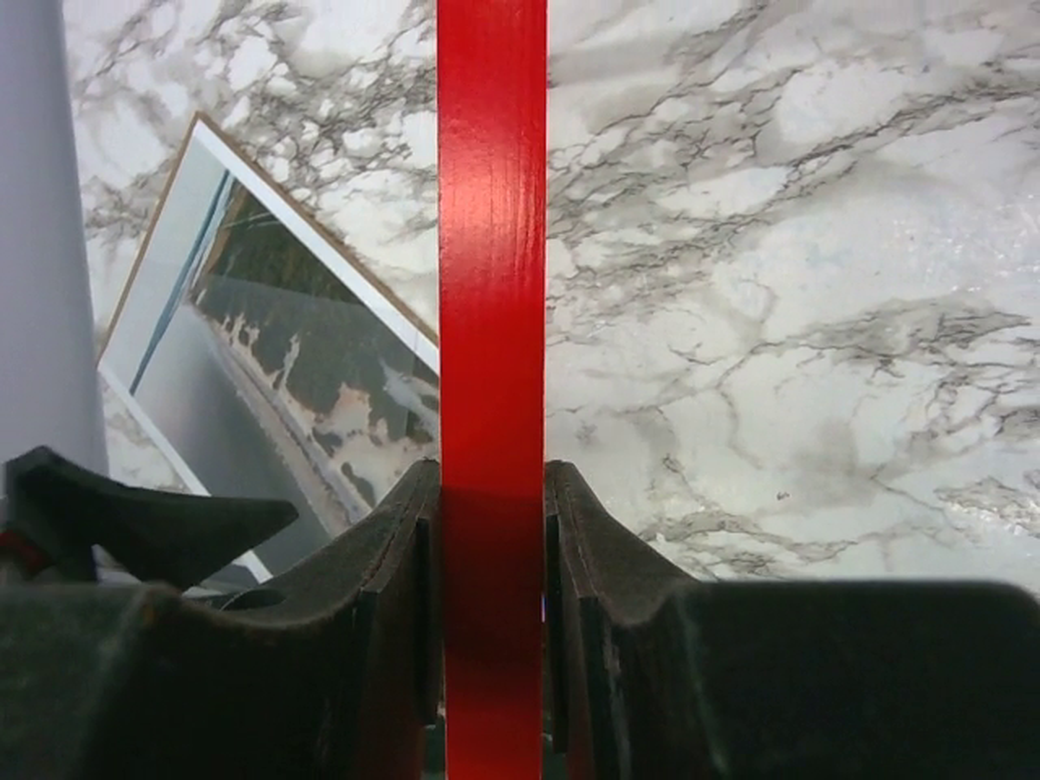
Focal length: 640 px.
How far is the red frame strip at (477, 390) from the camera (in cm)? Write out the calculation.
Physical size ~ 1.9 cm
Edge pixels: (441, 390), (543, 390)
Size in pixels = 543 - 441 = 102 px
Distance = focal length * physical size / size in pixels = 640 * 1.9 / 102 = 11.9 cm
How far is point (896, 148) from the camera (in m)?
0.340
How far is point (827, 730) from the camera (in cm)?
2.9
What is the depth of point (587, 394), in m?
0.434
